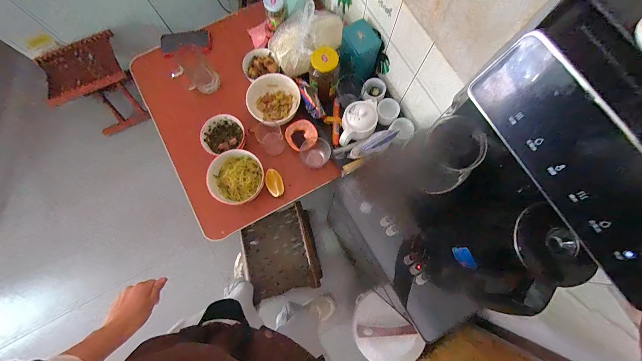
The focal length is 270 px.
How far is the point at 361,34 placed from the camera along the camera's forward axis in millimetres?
710

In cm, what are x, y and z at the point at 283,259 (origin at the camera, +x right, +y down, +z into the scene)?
(-12.7, 26.7, 93.2)

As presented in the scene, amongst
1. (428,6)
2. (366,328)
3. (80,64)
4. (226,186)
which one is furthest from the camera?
(80,64)

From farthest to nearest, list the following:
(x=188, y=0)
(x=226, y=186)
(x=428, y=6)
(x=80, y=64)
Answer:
(x=188, y=0)
(x=80, y=64)
(x=226, y=186)
(x=428, y=6)

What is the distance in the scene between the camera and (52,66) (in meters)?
1.042

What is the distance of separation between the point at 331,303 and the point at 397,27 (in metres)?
1.032

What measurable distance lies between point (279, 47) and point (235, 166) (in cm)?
35.5

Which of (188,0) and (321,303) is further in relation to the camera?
(188,0)

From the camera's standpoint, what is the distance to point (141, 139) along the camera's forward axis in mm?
1354

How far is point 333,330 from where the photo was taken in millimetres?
1121

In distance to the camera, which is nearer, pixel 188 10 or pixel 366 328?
pixel 366 328

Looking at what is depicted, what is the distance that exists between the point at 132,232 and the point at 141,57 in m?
0.979

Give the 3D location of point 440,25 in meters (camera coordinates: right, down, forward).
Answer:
(0.230, -0.298, 0.528)

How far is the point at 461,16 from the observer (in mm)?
475

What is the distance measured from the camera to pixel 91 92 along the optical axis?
3.658ft

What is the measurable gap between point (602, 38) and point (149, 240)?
1.732m

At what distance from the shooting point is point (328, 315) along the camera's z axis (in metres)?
1.133

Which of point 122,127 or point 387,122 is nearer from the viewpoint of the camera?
point 387,122

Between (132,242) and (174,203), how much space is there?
31.2cm

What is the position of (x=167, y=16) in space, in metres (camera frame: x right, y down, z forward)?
(-0.719, -0.769, 1.285)

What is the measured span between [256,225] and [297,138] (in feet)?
1.131

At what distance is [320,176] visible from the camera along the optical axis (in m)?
0.814

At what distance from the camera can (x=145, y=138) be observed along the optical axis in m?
1.387
